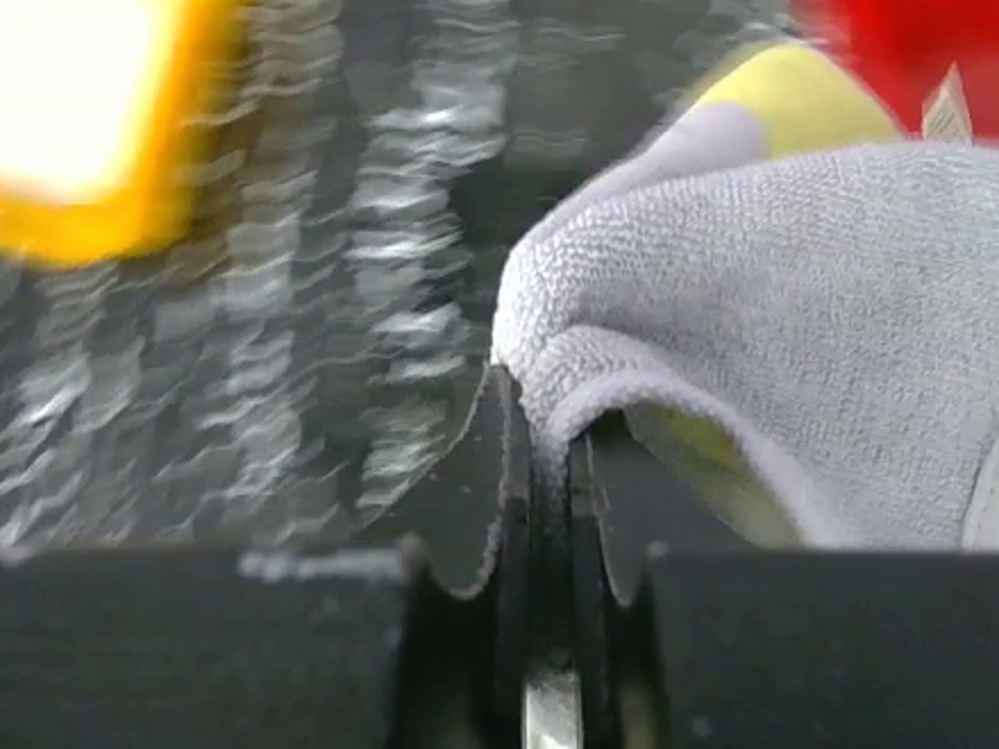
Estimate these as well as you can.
### 20 millimeters forward along the gripper axis — would that still leave it short of the grey towel near 827,305? Return a boolean.
False

### Q: lateral offset of the grey towel near 827,305 from the end effector's fingertips. I need it in millimetres.
Right 46 millimeters

